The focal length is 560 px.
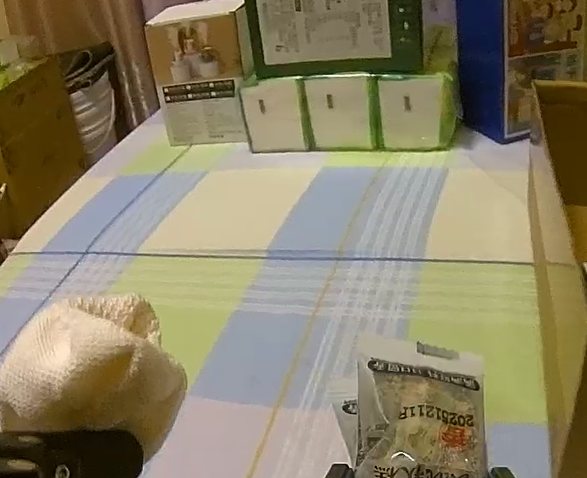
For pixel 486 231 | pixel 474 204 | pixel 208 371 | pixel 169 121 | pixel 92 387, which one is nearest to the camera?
pixel 92 387

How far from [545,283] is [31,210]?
1.318m

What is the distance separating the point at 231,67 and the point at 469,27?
0.960 ft

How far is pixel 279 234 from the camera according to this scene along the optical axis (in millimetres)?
556

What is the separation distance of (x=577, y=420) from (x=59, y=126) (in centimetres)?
155.1

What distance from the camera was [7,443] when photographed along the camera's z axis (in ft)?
0.401

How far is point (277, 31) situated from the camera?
25.04 inches

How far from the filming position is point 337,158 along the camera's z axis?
67.6 cm

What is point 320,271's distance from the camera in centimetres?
49.3

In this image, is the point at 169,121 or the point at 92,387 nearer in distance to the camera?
the point at 92,387

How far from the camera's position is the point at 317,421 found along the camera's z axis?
352 mm

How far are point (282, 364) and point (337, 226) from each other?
184 millimetres

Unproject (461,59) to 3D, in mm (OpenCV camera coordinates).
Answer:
(194, -226, 663)

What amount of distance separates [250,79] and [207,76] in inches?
2.88

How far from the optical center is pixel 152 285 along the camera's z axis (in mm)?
526

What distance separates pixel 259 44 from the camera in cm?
65.2

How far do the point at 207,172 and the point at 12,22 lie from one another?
64.98 inches

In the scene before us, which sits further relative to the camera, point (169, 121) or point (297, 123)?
point (169, 121)

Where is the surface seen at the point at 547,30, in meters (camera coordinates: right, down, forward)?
(0.275, -0.252, 0.588)

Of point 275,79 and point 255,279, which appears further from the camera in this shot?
point 275,79

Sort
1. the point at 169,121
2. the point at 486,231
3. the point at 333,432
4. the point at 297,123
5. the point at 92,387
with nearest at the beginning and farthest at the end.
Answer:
1. the point at 92,387
2. the point at 333,432
3. the point at 486,231
4. the point at 297,123
5. the point at 169,121

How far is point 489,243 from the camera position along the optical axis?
0.483 meters

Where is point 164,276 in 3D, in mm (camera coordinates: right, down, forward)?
(-122, 32, 535)
